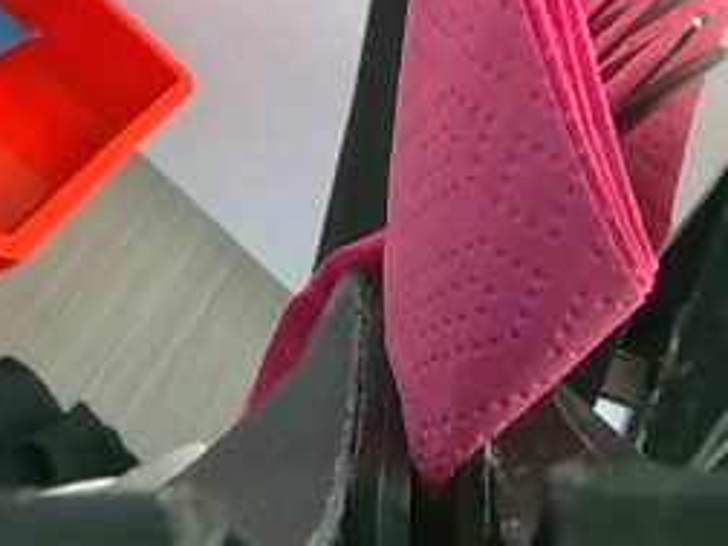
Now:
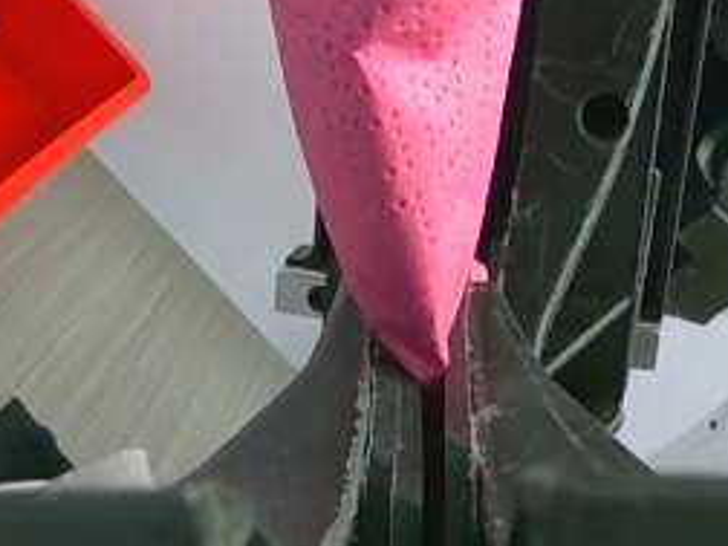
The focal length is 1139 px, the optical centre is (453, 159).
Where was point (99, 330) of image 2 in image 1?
[159, 327]
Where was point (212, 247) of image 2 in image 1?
[265, 237]
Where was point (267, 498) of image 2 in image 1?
on the gripper
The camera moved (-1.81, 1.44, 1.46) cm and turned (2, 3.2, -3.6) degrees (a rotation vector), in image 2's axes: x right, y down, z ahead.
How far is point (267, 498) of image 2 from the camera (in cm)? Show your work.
In image 1: it moves with the camera, so can't triangulate
Depth by eye: about 7.7 cm
